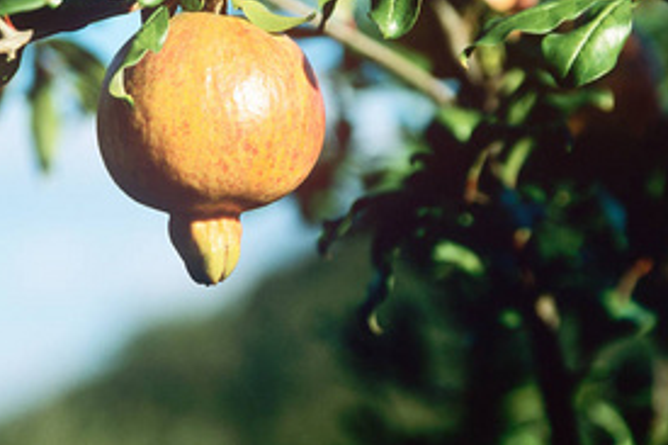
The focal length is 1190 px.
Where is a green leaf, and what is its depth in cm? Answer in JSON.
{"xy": [540, 20], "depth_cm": 45.5}
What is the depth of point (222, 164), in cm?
42.0
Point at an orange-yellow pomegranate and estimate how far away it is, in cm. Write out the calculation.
Position in the image: (212, 132)
Edge pixels: (188, 271), (244, 20)
Size in the image = sqrt((244 - 188)**2 + (271 - 20)**2) = 257 px
Physical size ~ 9.1 cm
Depth = focal length * physical size / size in the image = 1190 * 9.1 / 257 = 42.1 cm
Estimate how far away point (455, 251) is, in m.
0.60
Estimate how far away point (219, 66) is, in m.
0.42
